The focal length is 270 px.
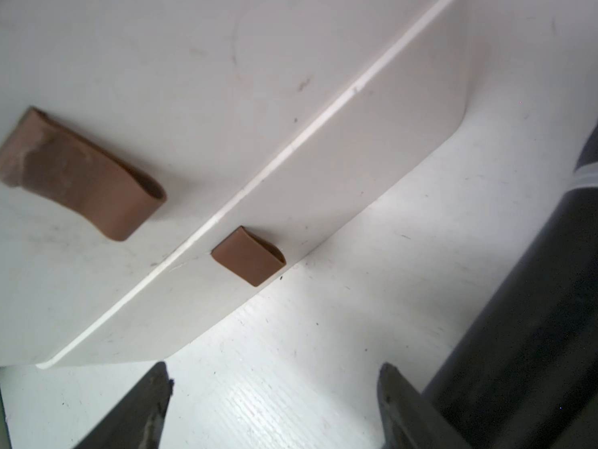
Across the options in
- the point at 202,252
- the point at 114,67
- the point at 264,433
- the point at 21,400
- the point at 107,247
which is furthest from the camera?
the point at 21,400

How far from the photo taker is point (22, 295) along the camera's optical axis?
0.283 ft

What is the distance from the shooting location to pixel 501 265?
0.130 meters

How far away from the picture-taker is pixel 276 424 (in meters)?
0.147

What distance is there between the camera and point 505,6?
16.6 cm

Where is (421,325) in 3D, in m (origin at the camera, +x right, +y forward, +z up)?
(0.056, 0.135, -0.044)

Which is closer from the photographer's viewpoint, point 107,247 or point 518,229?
point 107,247

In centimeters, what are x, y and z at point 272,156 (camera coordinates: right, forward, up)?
(-1.0, 9.9, 2.3)

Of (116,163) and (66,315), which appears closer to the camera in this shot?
(116,163)

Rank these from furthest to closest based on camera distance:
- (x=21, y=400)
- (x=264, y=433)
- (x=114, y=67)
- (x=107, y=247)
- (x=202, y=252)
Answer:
(x=21, y=400)
(x=264, y=433)
(x=202, y=252)
(x=107, y=247)
(x=114, y=67)

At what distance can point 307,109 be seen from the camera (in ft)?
0.303

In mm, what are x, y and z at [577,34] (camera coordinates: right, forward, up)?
(133, 147, 86)

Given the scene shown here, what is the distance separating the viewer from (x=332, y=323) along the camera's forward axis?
0.151 meters

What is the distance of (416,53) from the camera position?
0.095 m

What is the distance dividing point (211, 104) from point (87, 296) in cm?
9.1

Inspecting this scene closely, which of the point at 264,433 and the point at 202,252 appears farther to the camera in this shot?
the point at 264,433

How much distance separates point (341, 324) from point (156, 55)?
0.136 meters

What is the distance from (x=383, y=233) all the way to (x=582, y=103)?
0.329 ft

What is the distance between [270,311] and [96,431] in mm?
111

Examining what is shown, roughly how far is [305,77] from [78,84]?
0.060m

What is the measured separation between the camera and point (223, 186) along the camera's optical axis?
97 mm

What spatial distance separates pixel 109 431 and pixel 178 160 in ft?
0.225

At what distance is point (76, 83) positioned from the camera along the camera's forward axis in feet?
0.179
